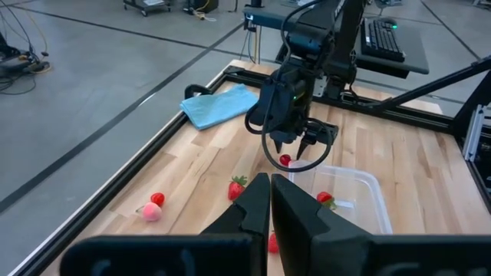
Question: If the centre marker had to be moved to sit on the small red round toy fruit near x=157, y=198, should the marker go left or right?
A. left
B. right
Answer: A

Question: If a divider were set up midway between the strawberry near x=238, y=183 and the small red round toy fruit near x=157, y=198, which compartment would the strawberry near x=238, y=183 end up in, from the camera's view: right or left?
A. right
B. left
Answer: A

